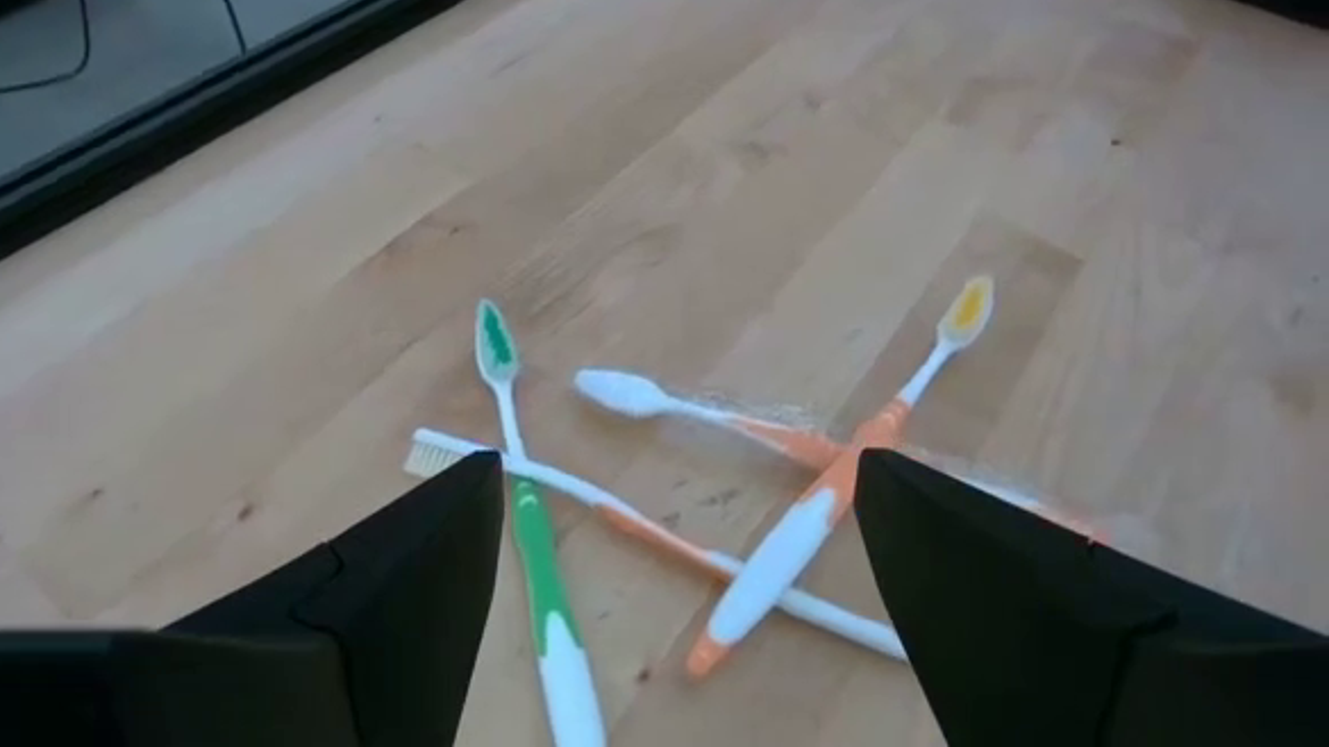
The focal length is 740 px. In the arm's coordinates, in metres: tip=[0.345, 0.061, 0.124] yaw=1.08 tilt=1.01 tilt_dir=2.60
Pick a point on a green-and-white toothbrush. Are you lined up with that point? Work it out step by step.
Green-and-white toothbrush: pixel (573, 711)
Spot straight below the gripper: (608, 685)
Error right in the image ≈ -0.009 m
Error up in the image ≈ -0.008 m
Image right, in the arm's axes = (cos(yaw), sin(yaw)) = (cos(1.08), sin(1.08)) = (0.471, 0.882)
Image up, in the arm's axes = (-sin(yaw), cos(yaw)) = (-0.882, 0.471)
Move = error right · image right + error up · image up = -0.009 · (0.471, 0.882) + (-0.008) · (-0.882, 0.471) = (0.003, -0.012) m
Goal = tip + move = (0.345, 0.061) + (0.003, -0.012) = (0.348, 0.049) m
Length of the move = √(0.003² + (-0.012)²) = 0.012 m
Lined up (within 0.02 m)? 0.012 < 0.02, so yes
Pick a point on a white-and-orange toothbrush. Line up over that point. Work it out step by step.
White-and-orange toothbrush: pixel (796, 539)
Spot straight below the gripper: (608, 685)
Error right in the image ≈ 0.058 m
Error up in the image ≈ 0.040 m
Image right, in the arm's axes = (cos(yaw), sin(yaw)) = (cos(1.08), sin(1.08)) = (0.471, 0.882)
Image up, in the arm's axes = (-sin(yaw), cos(yaw)) = (-0.882, 0.471)
Move = error right · image right + error up · image up = 0.058 · (0.471, 0.882) + 0.040 · (-0.882, 0.471) = (-0.008, 0.070) m
Goal = tip + move = (0.345, 0.061) + (-0.008, 0.070) = (0.337, 0.131) m
Length of the move = √((-0.008)² + 0.070²) = 0.070 m
Lined up before the move (within 0.02 m)? 0.070 ≥ 0.02, so no
